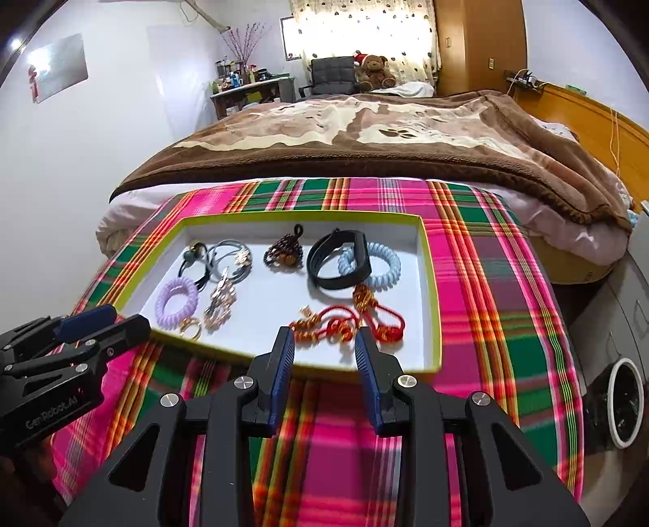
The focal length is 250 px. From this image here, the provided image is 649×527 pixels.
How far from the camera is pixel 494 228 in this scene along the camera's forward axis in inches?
9.37

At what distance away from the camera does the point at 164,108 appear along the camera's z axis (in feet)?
4.244

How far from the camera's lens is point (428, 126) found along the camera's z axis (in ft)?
2.665

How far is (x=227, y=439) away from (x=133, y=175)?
0.885 meters

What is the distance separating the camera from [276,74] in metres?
1.892

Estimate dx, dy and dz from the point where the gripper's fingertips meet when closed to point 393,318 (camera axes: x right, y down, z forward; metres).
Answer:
(0.053, -0.002, 0.053)

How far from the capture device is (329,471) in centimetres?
11.2

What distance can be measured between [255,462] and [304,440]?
0.035m

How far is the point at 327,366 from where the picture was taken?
12.8 cm

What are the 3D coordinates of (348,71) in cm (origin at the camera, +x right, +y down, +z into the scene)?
(23.5, -184.5, 174.3)

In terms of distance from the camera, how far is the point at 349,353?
6.56 inches

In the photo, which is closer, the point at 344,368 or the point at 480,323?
the point at 344,368

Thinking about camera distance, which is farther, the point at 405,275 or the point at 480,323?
the point at 405,275

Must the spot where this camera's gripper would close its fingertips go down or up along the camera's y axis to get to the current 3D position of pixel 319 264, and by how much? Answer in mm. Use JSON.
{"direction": "up", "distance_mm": 44}

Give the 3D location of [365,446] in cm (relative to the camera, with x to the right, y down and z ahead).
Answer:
(2.5, 10.4, 12.2)

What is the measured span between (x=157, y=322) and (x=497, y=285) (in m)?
0.316

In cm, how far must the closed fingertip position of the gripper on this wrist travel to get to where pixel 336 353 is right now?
4.4

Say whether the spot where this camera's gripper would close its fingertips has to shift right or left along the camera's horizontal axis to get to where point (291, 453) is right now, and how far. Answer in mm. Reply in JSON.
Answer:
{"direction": "left", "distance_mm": 20}

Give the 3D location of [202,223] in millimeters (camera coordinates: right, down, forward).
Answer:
(-145, -58, 273)

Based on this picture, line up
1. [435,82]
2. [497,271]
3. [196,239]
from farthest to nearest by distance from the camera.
[435,82] > [196,239] > [497,271]

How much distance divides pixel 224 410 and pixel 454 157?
1.689 ft

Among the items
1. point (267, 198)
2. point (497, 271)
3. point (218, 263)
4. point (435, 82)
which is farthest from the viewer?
point (435, 82)

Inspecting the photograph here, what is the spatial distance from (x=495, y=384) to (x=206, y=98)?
264.8 centimetres

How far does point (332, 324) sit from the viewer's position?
177 mm

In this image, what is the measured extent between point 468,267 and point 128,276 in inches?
15.75

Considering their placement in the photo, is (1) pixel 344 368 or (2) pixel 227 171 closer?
(1) pixel 344 368

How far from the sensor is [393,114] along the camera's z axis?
3.198ft
